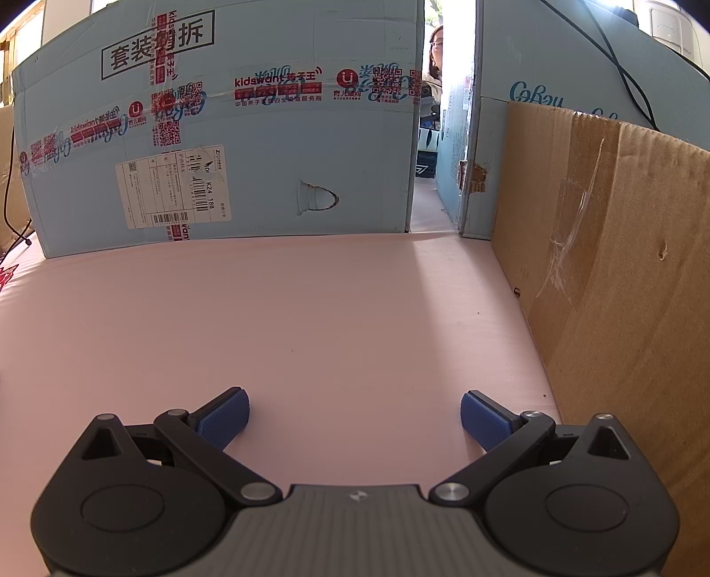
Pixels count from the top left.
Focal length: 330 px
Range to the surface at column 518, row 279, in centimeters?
Maybe 22.2 centimeters.
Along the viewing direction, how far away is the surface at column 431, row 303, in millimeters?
Somewhere near 220 millimeters.
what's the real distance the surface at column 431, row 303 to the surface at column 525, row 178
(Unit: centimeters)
11.6 centimeters
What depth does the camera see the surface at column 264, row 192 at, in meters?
Roughly 0.276 meters.
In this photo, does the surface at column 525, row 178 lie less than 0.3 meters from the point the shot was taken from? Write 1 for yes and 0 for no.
1
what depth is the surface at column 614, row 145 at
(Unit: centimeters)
8.9 centimeters.
